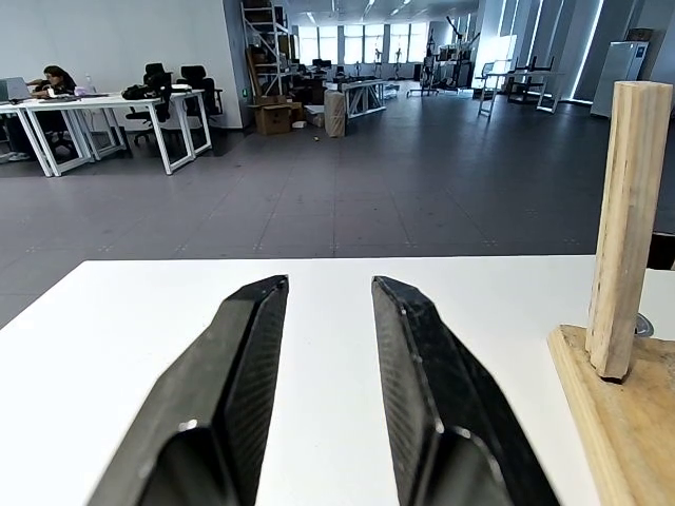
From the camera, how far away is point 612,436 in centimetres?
21.7

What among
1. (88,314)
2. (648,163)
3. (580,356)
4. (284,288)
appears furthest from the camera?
(88,314)

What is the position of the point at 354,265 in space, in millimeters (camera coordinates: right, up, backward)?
(23, 7, -453)

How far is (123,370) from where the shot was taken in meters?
0.31

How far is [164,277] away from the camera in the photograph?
0.43m

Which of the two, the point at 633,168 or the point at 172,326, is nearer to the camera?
the point at 633,168

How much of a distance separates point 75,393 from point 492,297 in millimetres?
441

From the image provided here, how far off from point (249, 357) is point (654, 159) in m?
0.26

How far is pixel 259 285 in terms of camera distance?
84 millimetres

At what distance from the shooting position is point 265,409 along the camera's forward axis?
7.1 centimetres

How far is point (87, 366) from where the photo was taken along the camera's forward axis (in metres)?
0.31

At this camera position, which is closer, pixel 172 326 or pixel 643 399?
pixel 643 399

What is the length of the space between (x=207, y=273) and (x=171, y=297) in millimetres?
59

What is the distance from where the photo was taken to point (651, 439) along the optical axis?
21.4cm

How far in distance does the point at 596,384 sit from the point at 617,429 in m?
0.04

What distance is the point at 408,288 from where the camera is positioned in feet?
0.27

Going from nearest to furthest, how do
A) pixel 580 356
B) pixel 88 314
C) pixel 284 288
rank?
pixel 284 288 → pixel 580 356 → pixel 88 314

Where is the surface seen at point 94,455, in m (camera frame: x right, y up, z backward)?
(-0.184, -0.141, -0.240)

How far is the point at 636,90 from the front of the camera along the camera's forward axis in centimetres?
18.6

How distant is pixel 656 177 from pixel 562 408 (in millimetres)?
186

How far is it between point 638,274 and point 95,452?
0.42 meters

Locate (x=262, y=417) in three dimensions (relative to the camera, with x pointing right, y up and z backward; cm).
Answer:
(-1.6, -3.2, -6.9)
